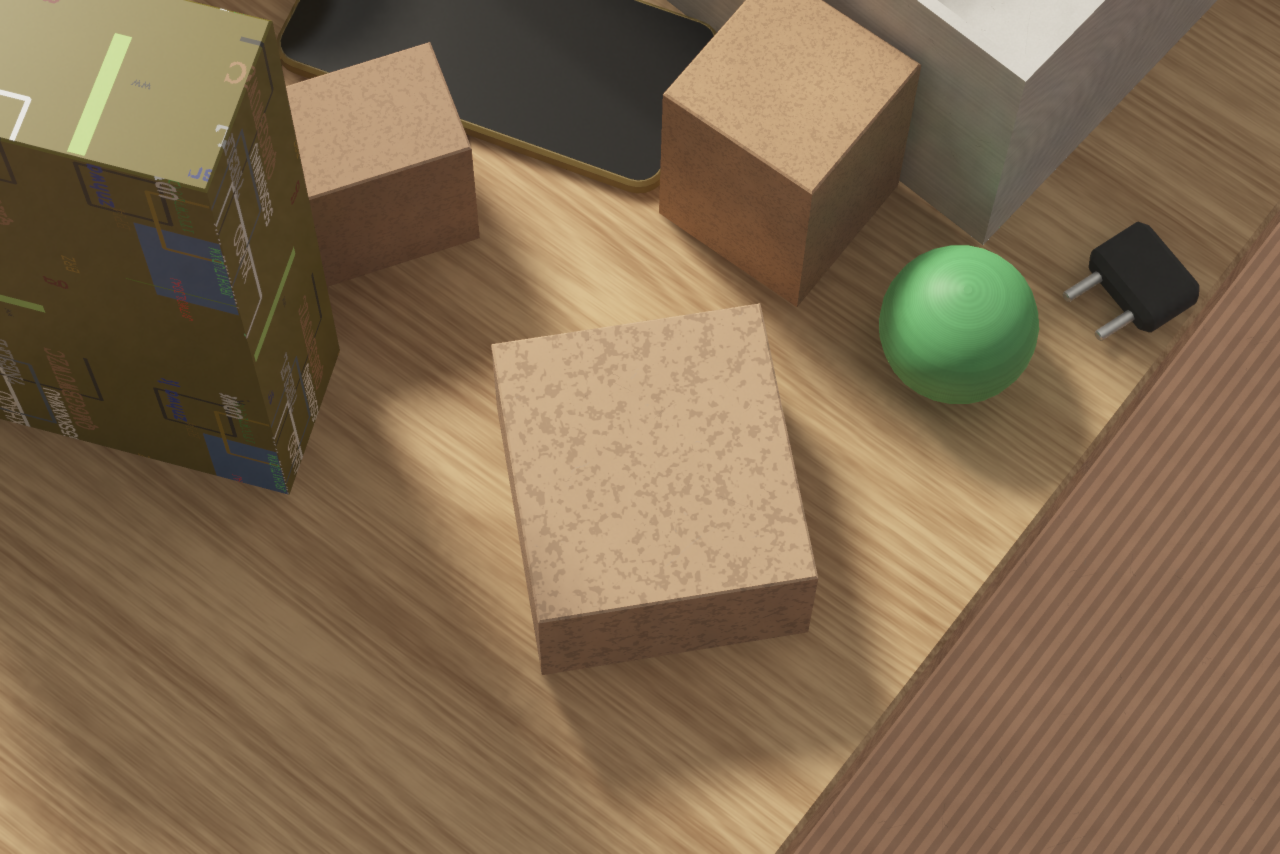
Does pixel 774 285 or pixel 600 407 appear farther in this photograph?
pixel 774 285

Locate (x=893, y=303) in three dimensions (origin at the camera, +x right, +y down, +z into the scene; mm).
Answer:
(89, -43, 1012)

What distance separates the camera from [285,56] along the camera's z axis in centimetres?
108.9

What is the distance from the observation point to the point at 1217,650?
6.370 feet

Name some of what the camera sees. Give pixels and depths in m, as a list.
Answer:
- plug (1138,280): 1.048 m

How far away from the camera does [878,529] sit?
1.023 m

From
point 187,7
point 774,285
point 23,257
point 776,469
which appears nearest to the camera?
point 187,7

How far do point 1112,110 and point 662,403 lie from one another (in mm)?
233

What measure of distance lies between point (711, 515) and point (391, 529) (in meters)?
0.126

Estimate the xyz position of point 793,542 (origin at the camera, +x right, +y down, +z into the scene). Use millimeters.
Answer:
(51, 39, 962)

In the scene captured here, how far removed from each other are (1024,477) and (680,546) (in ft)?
0.476

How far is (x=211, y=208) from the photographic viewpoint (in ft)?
2.707

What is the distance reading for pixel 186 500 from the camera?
1.025 metres

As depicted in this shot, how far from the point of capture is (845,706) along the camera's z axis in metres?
0.997

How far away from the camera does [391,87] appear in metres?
1.013

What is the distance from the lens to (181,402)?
972 mm

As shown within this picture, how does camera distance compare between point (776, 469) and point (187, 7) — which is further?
point (776, 469)

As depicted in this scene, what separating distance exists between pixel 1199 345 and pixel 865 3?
1085 millimetres
